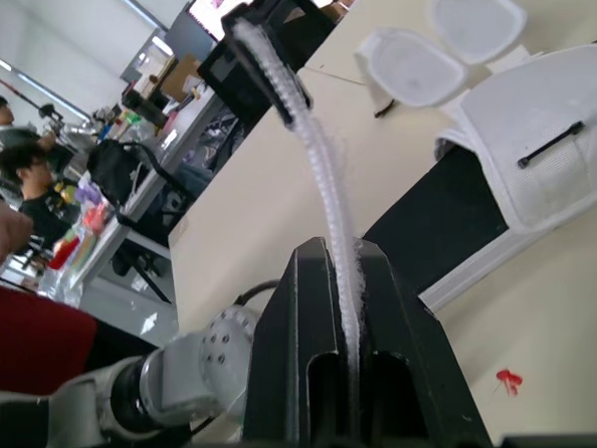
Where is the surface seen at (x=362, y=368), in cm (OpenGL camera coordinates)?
(1.0, -2.3, -6.2)

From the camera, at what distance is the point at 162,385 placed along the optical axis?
0.27 metres

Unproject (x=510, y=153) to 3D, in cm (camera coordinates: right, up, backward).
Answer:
(11.3, 3.8, -20.8)

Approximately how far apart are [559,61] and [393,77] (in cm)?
10.6

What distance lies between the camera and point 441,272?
23.6 cm

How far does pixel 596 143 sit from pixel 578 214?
4.0cm

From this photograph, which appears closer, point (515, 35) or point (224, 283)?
point (515, 35)

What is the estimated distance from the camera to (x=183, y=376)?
26.1 centimetres

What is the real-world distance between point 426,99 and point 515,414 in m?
0.20

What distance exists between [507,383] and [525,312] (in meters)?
0.04

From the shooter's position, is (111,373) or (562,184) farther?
(111,373)

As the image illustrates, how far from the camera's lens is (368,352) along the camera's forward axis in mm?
61

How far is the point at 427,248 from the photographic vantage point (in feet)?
0.83

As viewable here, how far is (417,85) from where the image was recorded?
27.7 centimetres

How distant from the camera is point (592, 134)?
7.37 inches

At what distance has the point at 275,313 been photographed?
0.225 feet
